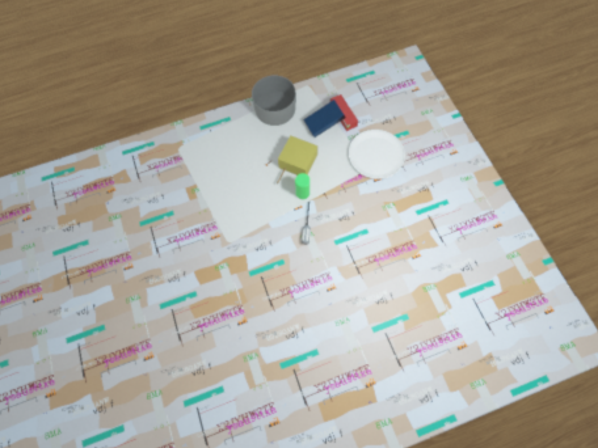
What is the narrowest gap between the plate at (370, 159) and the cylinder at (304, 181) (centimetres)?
12.3 centimetres
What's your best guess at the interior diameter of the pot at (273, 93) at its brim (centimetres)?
11.1 centimetres
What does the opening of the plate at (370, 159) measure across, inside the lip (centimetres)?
13.6 centimetres
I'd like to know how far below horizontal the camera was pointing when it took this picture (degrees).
69°
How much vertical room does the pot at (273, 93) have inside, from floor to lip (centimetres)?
6.4 centimetres
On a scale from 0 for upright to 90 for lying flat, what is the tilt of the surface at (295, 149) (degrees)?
90°
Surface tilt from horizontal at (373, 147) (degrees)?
0°
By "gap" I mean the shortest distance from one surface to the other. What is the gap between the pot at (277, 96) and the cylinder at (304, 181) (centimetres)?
18.6 centimetres
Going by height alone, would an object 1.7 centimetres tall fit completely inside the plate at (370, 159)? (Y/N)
N
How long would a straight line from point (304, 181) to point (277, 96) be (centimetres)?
30.7 centimetres
